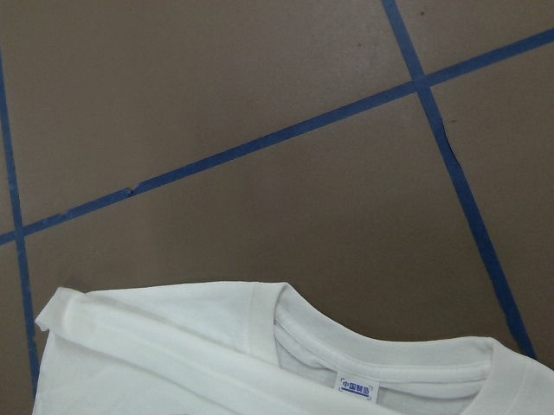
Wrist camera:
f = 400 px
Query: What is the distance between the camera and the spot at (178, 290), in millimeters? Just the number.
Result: 329
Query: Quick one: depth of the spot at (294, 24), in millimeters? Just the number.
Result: 351
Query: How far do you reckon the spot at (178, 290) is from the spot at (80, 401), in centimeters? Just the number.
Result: 12.7
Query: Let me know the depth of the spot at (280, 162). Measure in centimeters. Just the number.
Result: 33.1
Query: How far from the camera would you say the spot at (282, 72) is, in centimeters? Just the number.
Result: 34.5
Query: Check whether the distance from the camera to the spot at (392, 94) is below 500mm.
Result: Yes
